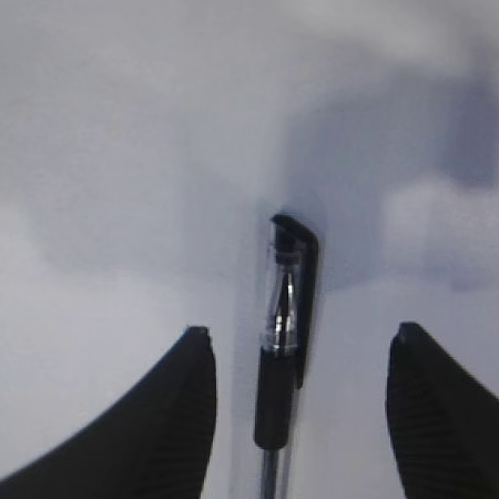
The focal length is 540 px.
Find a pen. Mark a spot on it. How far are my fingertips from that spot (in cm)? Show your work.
Where the fingertips would meet: at (297, 340), depth ≈ 12.1 cm
Pen: at (294, 246), depth ≈ 13.6 cm
Ahead = object depth - fingertip depth = 13.6 - 12.1 = 1.5 cm
Right of the fingertips ≈ -0.1 cm
Down from the fingertips ≈ -2.0 cm
Distance = √(ahead² + right² + down²) = √(1.5² + (-0.1)² + (-2.0)²) = 2.5 cm
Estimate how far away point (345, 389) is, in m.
0.16
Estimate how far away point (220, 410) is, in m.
0.16
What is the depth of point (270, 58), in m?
0.13
